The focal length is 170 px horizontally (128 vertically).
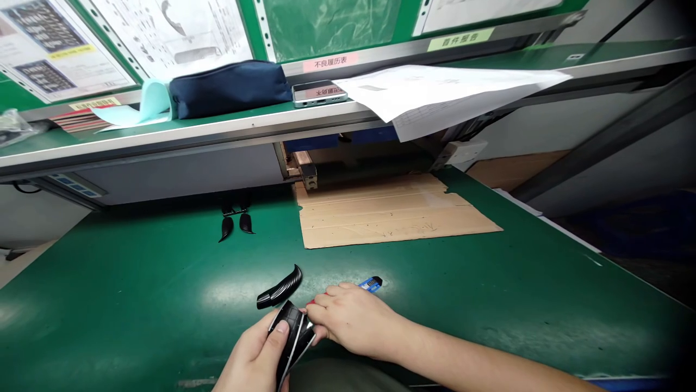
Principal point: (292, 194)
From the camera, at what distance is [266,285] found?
411 mm

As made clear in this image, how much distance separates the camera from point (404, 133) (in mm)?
247

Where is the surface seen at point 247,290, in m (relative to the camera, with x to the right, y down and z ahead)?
(-0.106, 0.303, 0.408)

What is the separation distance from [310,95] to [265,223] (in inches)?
18.48

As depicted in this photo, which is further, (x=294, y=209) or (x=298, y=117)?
(x=294, y=209)

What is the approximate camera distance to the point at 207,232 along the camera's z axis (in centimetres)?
56.1

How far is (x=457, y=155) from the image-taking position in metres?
0.54

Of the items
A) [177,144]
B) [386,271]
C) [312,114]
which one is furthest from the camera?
[386,271]

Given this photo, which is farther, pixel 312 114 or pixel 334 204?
pixel 334 204

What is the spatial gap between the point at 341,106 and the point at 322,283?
46.1 cm

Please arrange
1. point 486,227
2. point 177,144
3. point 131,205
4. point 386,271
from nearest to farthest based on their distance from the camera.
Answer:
point 177,144, point 386,271, point 486,227, point 131,205

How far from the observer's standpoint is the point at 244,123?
0.845 feet

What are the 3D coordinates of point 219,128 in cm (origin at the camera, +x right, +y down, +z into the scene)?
(-11.1, -13.3, 26.2)

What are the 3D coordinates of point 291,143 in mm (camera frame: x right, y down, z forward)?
(-1, -232, 588)

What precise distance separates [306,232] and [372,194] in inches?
11.10

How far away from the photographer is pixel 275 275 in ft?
1.39

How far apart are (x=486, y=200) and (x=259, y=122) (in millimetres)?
696

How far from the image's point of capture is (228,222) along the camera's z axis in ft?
1.91

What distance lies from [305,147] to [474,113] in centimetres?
42.2

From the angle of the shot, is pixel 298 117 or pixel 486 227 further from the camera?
pixel 486 227

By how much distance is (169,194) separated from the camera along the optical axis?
748 mm

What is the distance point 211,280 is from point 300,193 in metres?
0.43

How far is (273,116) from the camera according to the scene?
252 millimetres
